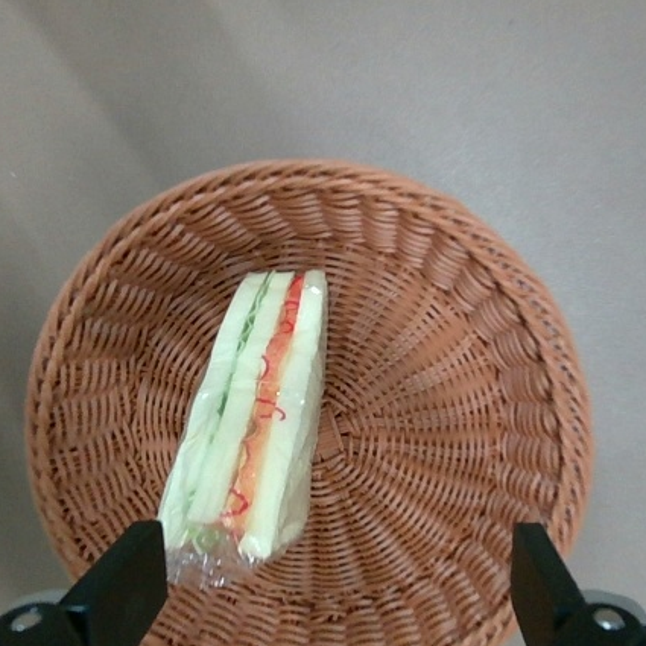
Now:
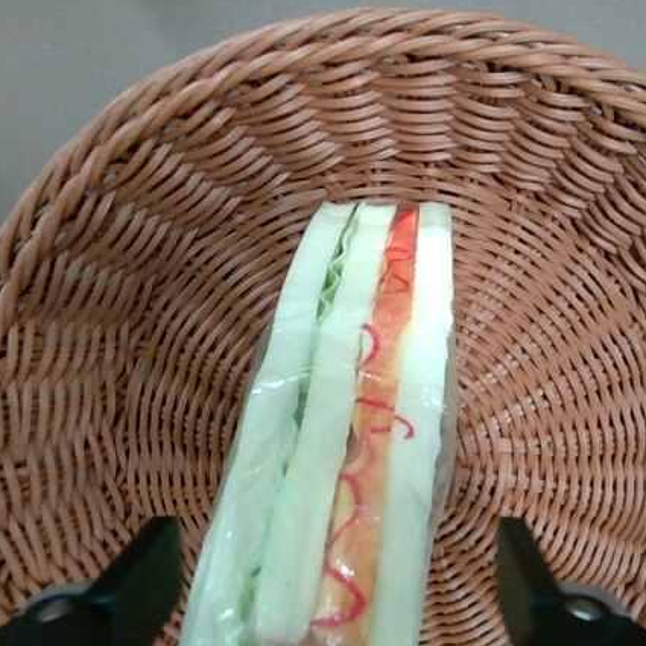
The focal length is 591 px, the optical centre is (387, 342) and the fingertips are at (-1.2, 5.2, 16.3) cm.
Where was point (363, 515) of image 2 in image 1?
[250, 462]
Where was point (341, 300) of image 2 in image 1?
[251, 340]
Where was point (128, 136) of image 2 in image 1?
[121, 249]
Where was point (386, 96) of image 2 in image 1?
[278, 207]
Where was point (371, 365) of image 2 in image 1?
[265, 379]
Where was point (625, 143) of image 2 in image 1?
[427, 229]
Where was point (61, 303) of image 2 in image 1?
[90, 348]
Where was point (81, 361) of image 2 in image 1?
[105, 382]
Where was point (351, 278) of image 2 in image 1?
[259, 325]
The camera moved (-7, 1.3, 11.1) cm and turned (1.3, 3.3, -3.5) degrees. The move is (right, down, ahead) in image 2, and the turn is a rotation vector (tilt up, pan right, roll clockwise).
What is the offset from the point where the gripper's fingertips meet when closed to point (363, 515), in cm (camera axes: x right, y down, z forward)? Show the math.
Match in image 1: (250, 462)
Lens distortion: small
With the camera's turn undone = (250, 462) rotated by (-1.3, -3.3, 3.5) degrees = (205, 468)
Disparity in x = 205 - 363 = -158 px
Pixels from centre = 205 - 387 = -182 px
Depth = (focal length × move right - pixels from centre × move ahead) / disparity = (591 × (-7) - (-182) × 11.1) / (-158) = (-4137 - (-2020.2)) / (-158) = -2116.8 / (-158) = 13.4 cm
Right of the camera = (x - centre x) × depth / focal length = (363 - 387) × 13.4 / 591 = -0.5 cm
Down from the camera = (y - centre y) × depth / focal length = (515 - 342) × 13.4 / 591 = 3.9 cm
From the fingertips = (right, down, depth) - fingertips = (-0.5, 3.9, 13.4) - (-1.2, 5.2, 16.3) = (0.7, -1.3, -2.9) cm
Between the fingers? maybe
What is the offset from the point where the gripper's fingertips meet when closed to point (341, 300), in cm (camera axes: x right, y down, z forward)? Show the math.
Match in image 1: (251, 340)
Lens distortion: small
With the camera's turn undone = (251, 340) rotated by (-1.3, -3.3, 3.5) degrees = (215, 344)
Disparity in x = 215 - 341 = -126 px
Pixels from centre = 215 - 387 = -172 px
Depth = (focal length × move right - pixels from centre × move ahead) / disparity = (591 × (-7) - (-172) × 11.1) / (-126) = (-4137 - (-1909.2)) / (-126) = -2227.8 / (-126) = 17.7 cm
Right of the camera = (x - centre x) × depth / focal length = (341 - 387) × 17.7 / 591 = -1.4 cm
Down from the camera = (y - centre y) × depth / focal length = (300 - 342) × 17.7 / 591 = -1.3 cm
From the fingertips = (right, down, depth) - fingertips = (-1.4, -1.3, 17.7) - (-1.2, 5.2, 16.3) = (-0.2, -6.5, 1.4) cm
Between the fingers? no
